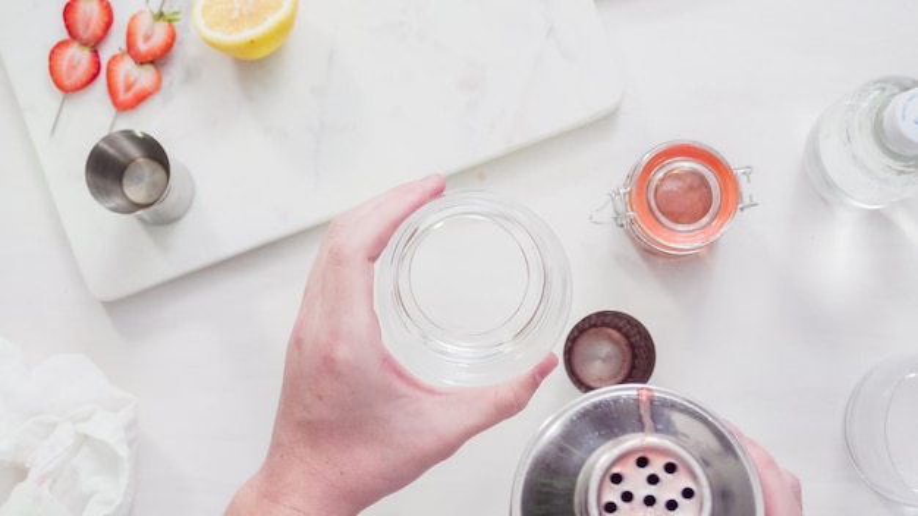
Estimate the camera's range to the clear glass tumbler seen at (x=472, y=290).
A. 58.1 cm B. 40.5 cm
A.
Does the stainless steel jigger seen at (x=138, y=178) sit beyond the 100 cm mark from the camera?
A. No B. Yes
A.
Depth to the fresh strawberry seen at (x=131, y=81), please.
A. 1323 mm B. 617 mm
B.
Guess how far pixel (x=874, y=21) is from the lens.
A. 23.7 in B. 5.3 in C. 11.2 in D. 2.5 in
A.
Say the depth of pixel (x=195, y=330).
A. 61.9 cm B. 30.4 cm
A.
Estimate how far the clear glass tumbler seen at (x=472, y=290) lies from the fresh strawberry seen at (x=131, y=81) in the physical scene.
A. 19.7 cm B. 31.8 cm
A.
